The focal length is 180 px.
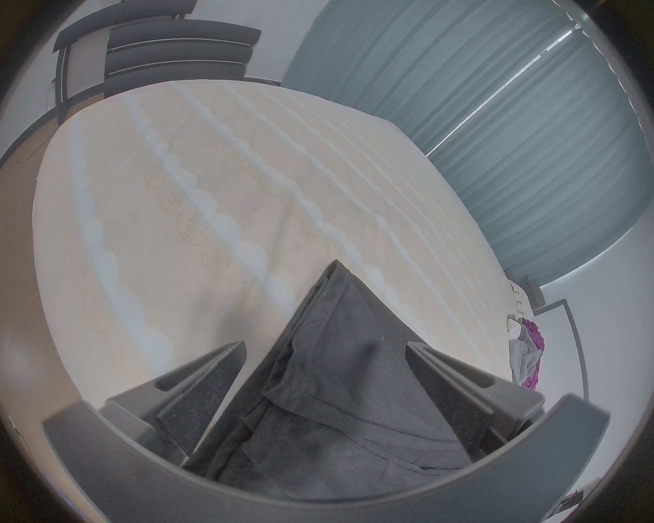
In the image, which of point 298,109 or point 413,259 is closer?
point 413,259

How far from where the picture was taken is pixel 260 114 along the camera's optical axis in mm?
204

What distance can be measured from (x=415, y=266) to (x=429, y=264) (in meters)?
0.049

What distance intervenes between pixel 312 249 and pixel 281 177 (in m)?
0.083

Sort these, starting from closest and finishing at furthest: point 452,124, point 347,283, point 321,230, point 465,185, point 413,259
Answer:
point 347,283 < point 321,230 < point 413,259 < point 452,124 < point 465,185

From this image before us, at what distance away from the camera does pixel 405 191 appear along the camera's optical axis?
0.341 m

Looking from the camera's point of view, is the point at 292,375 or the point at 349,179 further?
the point at 349,179

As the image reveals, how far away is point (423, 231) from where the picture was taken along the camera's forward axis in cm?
29.1

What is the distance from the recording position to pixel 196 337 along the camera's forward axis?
0.077 m

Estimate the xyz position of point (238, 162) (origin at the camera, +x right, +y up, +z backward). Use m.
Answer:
(-0.083, 0.094, -0.144)

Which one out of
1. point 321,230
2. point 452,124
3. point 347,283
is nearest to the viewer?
point 347,283

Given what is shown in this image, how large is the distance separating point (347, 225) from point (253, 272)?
10.9cm

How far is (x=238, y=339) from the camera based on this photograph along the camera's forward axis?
0.088 m

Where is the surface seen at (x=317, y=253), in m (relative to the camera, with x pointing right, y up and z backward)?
(-0.007, 0.007, -0.144)

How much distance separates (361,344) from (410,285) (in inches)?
4.33

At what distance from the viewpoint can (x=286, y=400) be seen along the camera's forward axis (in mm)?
81

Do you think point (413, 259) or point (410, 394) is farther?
point (413, 259)

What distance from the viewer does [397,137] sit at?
71.6cm

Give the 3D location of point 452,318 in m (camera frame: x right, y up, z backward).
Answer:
(0.186, -0.084, -0.220)

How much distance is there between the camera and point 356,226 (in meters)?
0.188

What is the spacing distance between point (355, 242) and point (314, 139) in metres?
0.193

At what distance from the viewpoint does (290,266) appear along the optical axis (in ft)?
0.415

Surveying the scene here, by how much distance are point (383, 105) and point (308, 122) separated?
1478mm
